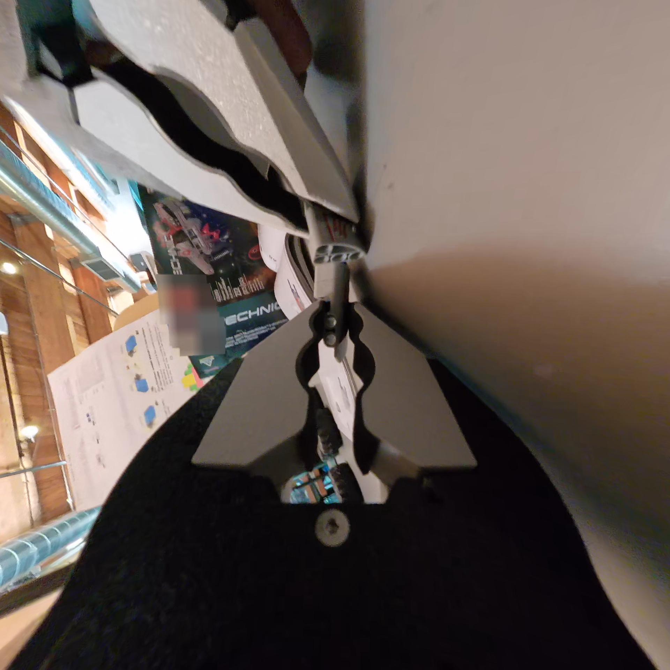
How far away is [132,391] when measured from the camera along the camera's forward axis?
0.500m

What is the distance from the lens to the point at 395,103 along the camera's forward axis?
0.260 feet

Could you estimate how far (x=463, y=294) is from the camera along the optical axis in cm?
8.0

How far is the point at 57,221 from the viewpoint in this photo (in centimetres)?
384.8

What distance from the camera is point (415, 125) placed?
0.248 ft

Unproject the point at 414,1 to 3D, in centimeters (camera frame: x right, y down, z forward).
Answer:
(1.8, -7.5, 6.4)

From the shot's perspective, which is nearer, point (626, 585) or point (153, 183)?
point (626, 585)

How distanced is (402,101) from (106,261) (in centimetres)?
630.4

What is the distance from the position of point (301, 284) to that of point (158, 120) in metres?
0.124

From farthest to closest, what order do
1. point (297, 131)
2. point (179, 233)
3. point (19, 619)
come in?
point (19, 619) → point (179, 233) → point (297, 131)

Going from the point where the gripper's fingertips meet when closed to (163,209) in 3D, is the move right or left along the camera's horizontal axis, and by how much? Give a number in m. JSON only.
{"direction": "left", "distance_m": 0.243}

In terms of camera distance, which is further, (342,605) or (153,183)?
(153,183)

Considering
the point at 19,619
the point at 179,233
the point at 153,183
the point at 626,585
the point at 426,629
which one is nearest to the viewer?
the point at 426,629

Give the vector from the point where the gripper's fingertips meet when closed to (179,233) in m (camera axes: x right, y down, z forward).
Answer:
(-0.211, -0.123, 0.228)

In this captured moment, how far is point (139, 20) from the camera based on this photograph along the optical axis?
7.5 centimetres

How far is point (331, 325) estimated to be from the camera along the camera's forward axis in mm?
128

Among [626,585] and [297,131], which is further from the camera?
[297,131]

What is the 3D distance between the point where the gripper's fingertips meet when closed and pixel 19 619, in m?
3.660

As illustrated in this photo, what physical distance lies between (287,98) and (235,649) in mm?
122

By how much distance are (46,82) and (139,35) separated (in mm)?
46

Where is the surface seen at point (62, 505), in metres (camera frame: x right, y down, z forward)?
(-3.199, 1.998, 3.302)

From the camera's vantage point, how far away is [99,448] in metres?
0.522

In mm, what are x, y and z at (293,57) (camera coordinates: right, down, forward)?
(-15, -101, 103)

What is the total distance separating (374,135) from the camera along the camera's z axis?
0.303 ft

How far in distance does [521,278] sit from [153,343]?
56.5 centimetres

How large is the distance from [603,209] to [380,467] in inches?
2.65

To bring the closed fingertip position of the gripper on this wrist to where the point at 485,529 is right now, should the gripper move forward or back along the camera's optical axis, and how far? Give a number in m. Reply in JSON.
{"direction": "back", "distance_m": 0.103}
